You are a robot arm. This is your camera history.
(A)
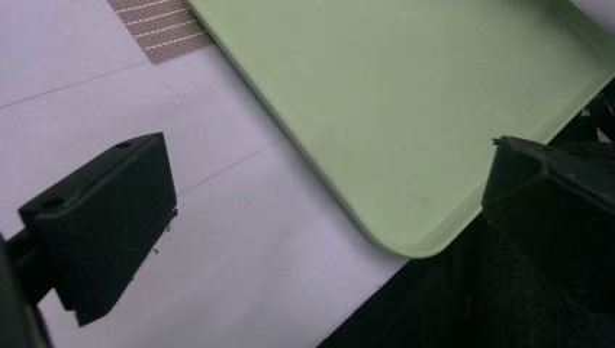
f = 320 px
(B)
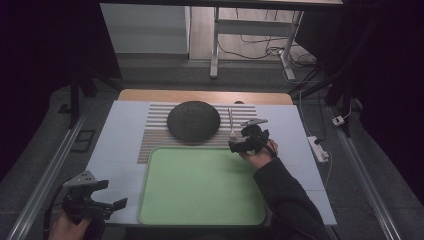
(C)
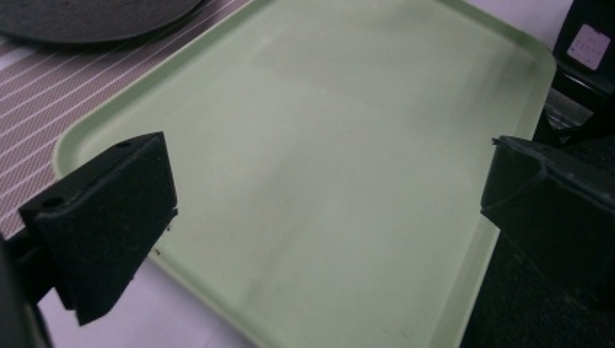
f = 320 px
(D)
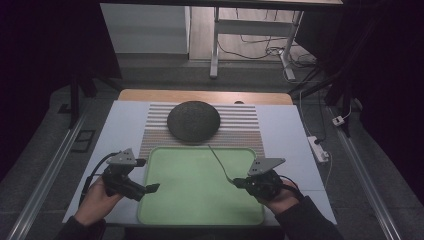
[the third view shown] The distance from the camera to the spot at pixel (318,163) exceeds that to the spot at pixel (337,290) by 1.6 in.
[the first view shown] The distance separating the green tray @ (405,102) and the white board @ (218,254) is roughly 6.8 in.
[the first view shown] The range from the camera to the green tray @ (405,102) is 9.4 in.
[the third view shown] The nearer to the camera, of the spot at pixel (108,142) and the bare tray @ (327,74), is the spot at pixel (108,142).
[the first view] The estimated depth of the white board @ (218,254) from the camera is 6.5 in.
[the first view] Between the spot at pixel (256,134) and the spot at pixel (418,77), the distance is 5.7 in.
